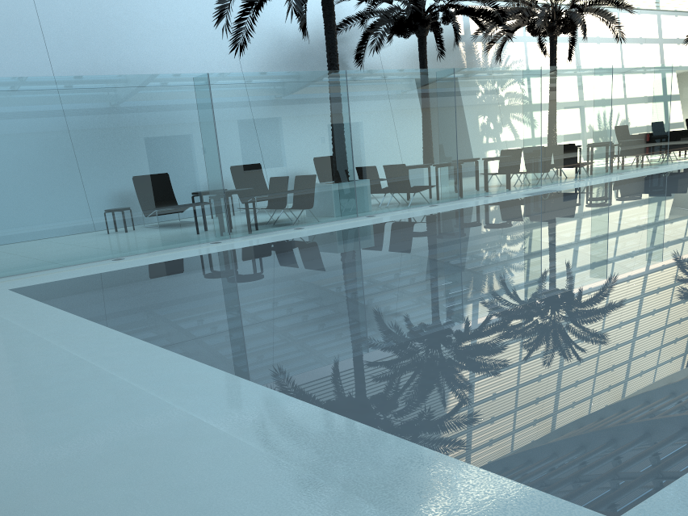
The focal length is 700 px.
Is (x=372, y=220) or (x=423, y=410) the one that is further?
(x=372, y=220)

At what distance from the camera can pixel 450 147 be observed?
15.5m

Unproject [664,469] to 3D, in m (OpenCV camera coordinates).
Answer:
(1.27, 0.83, 2.72)

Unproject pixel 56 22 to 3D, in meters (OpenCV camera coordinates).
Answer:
(-6.61, -5.34, 17.20)

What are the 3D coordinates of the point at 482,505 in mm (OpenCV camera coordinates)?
(518, 913, 2522)

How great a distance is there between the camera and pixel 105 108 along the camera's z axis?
430 inches

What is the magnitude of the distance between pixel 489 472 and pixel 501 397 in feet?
2.97

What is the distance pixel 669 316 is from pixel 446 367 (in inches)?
71.9

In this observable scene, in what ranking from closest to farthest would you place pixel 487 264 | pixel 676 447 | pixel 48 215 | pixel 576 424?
pixel 676 447 < pixel 576 424 < pixel 487 264 < pixel 48 215

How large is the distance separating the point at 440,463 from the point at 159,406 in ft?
5.69

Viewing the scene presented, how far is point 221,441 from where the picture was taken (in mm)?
3274

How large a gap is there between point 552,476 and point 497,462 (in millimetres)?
247

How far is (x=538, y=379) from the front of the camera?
390cm

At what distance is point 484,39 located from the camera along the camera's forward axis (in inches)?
941

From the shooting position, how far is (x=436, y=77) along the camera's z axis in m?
15.1

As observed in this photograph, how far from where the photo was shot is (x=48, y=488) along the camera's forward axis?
2900mm

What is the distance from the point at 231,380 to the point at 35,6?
15474 mm

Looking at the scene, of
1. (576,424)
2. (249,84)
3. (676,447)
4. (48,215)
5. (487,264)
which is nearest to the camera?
(676,447)

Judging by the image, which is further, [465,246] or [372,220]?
[372,220]

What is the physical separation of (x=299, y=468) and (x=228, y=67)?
59.1 feet

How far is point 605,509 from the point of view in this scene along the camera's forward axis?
2448 millimetres

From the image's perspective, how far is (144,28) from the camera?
1848 cm

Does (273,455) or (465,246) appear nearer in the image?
(273,455)
